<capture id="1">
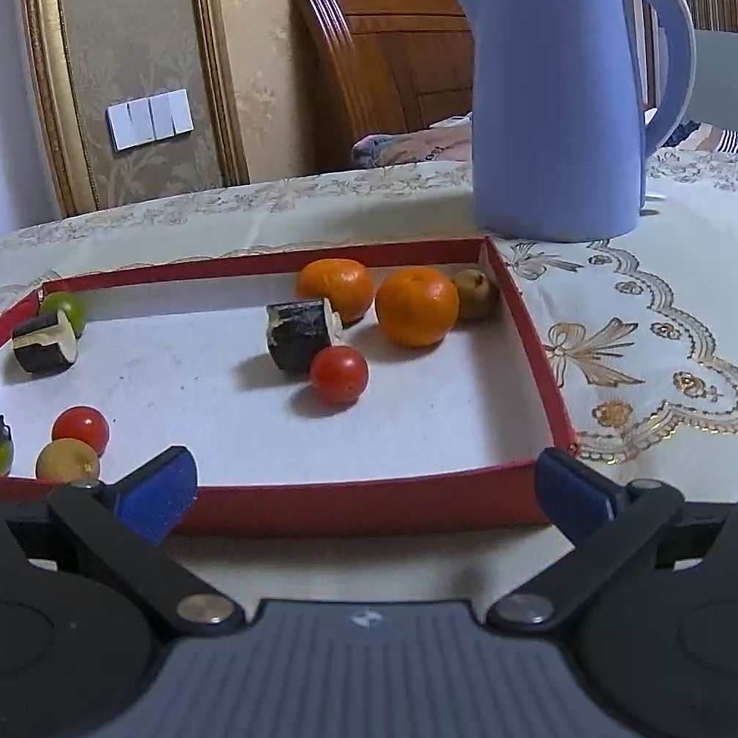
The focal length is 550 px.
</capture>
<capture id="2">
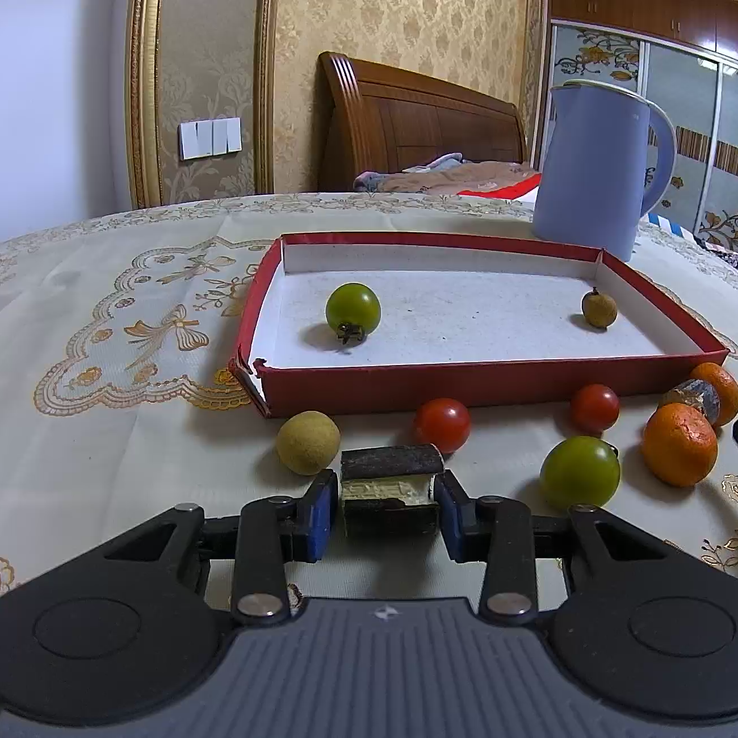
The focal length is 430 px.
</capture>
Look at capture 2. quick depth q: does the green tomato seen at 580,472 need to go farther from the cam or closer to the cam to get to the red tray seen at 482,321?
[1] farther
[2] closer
1
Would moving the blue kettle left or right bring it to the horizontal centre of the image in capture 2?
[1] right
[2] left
2
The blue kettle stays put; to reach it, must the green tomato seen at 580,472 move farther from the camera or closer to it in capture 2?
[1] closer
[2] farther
2
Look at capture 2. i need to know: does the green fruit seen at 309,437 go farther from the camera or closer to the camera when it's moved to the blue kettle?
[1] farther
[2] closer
1
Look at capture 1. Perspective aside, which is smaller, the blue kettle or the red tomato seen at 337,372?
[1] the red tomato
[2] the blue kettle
1
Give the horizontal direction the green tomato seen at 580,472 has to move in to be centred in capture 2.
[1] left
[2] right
1
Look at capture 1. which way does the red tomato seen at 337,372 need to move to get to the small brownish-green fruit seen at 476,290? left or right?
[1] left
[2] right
2
